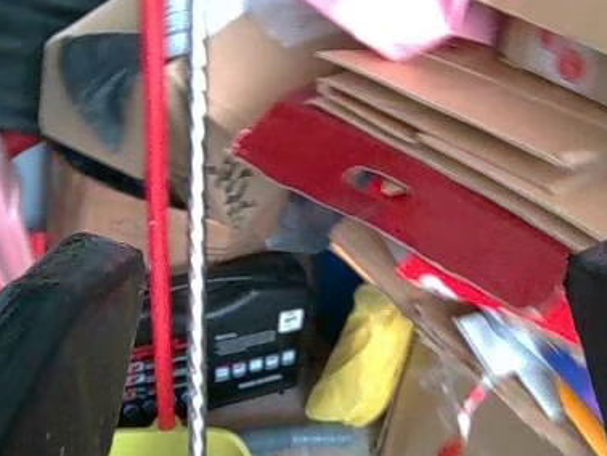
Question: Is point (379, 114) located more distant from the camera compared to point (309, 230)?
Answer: No

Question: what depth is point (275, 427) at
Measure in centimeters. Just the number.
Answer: 96.2

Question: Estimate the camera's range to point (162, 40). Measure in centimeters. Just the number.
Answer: 58.6

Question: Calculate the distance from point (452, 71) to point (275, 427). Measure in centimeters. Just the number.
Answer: 61.7

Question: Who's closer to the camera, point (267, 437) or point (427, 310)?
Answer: point (427, 310)

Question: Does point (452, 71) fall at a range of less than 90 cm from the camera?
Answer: Yes

